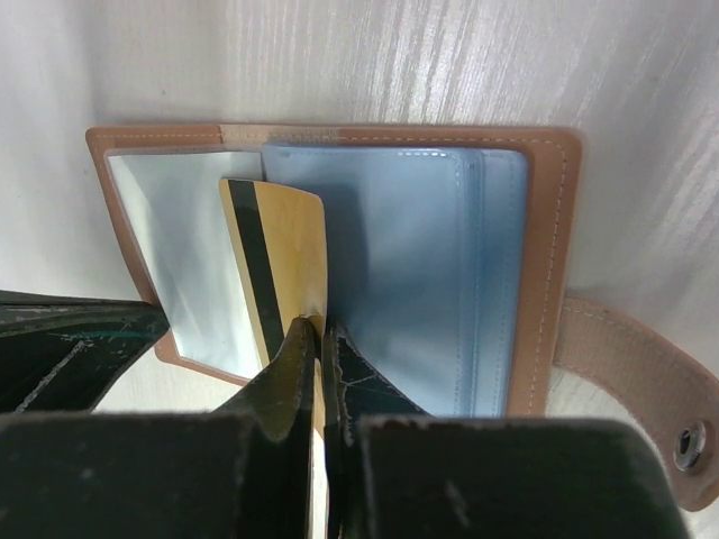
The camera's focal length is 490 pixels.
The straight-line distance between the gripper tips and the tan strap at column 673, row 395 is 0.091 meters.
